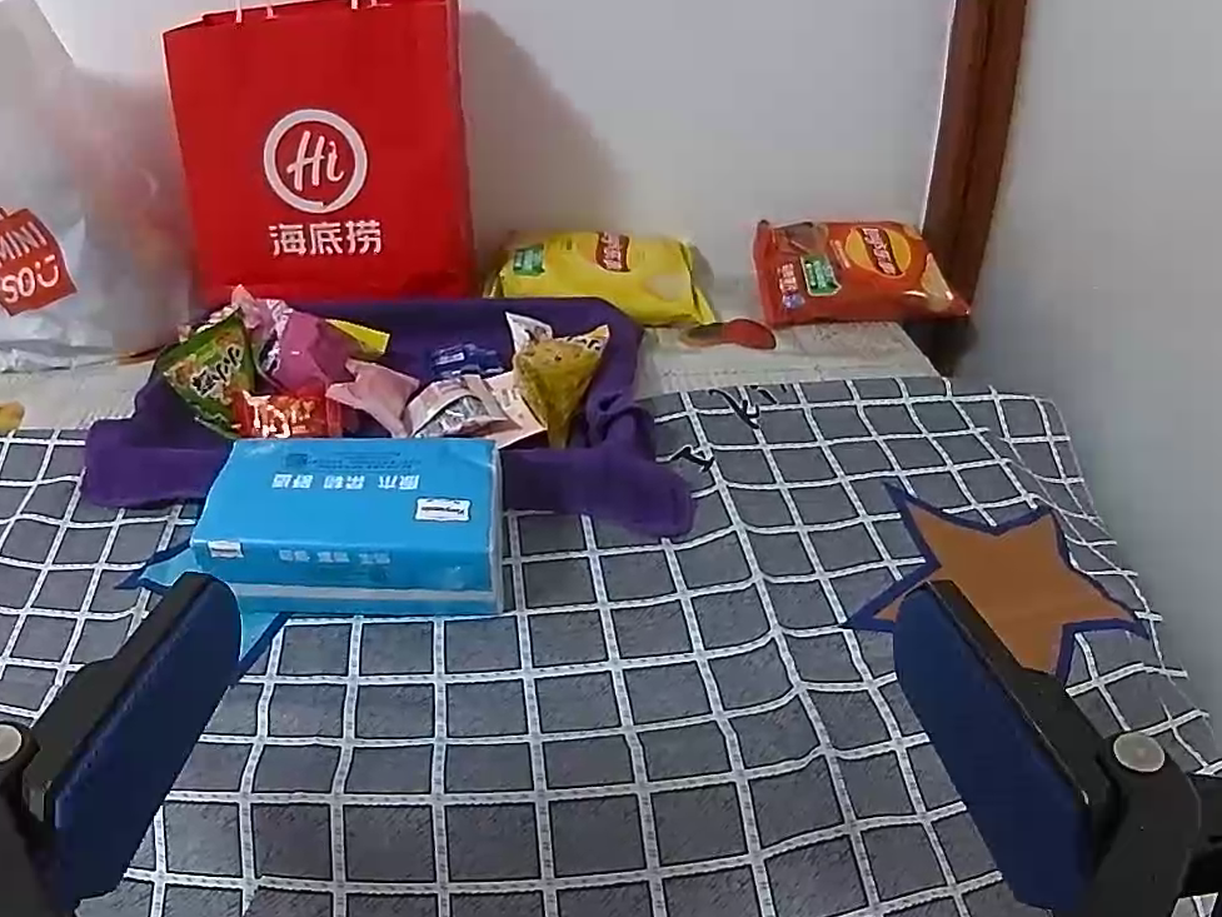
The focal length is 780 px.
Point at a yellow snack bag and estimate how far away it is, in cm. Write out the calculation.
Pixel: (639, 274)
Edges: (498, 265), (696, 286)
Size in pixels = √((696 − 498)² + (286 − 265)²) = 199 px
Actual size ≈ 16.6 cm
Depth = focal length × actual size / size in pixels = 780 × 16.6 / 199 = 65.1 cm
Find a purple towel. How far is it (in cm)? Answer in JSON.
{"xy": [153, 455], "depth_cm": 42.8}
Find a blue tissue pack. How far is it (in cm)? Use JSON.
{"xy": [313, 528], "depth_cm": 35.5}
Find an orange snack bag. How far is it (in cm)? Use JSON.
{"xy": [813, 269], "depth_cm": 65.6}
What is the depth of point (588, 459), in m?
0.44
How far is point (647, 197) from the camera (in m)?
0.70
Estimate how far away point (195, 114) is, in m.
0.53
